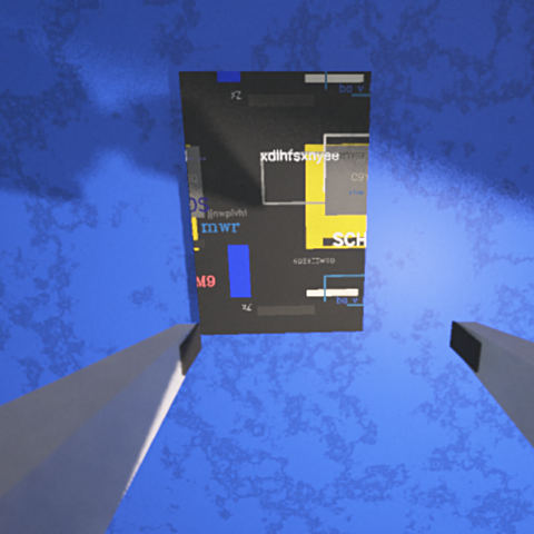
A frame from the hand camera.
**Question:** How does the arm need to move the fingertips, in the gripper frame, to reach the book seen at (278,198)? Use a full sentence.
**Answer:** Along the gripper's own axes, the book seen at (278,198) is offset from the fingertips by 2.7 centimeters to the left, 4.9 centimeters up and 15.8 centimeters forward.

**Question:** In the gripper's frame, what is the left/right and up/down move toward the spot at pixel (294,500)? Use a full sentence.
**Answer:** The planar move that aligns the end effector with the spot at pixel (294,500) is 1.6 centimeters to the left and 28.2 centimeters down.

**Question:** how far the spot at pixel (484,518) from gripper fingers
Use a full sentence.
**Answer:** The separation between the fingertips and the spot at pixel (484,518) measures 42.2 centimeters.

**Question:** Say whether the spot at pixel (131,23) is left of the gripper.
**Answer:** Yes

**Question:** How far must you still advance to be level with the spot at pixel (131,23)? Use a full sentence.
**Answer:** Counting only the direction the gripper points, the spot at pixel (131,23) is ahead of the jaw tips by 18.0 centimeters.

